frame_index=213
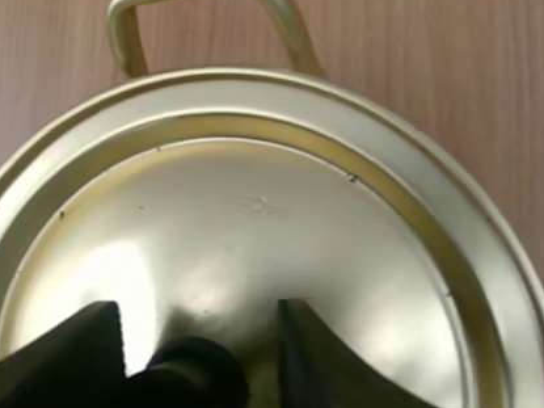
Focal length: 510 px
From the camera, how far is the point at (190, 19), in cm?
19.5 centimetres

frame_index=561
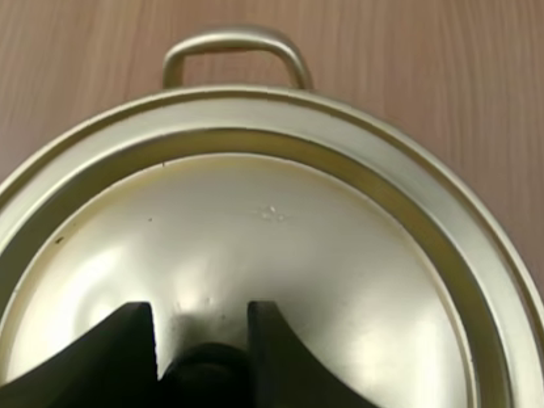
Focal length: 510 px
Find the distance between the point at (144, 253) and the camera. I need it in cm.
14.8 centimetres

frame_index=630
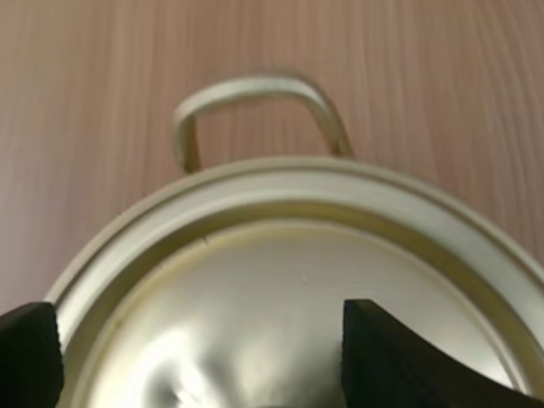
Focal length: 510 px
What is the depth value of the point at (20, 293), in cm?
24.6 centimetres

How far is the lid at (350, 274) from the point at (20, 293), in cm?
17.5 centimetres

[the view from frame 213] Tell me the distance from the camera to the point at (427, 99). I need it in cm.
17.8 centimetres

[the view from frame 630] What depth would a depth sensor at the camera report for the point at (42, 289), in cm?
24.4 centimetres

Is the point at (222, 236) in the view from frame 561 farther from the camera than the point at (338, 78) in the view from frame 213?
No

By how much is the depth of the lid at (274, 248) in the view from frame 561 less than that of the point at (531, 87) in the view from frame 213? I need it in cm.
2.5 centimetres

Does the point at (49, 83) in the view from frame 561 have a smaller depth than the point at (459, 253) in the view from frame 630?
No

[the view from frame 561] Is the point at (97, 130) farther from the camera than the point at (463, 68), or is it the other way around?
The point at (463, 68)

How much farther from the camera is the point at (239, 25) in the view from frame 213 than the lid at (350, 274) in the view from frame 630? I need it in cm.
3.9 centimetres

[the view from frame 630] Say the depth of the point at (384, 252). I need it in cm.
15.2 centimetres

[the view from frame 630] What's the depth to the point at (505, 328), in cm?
14.1 centimetres

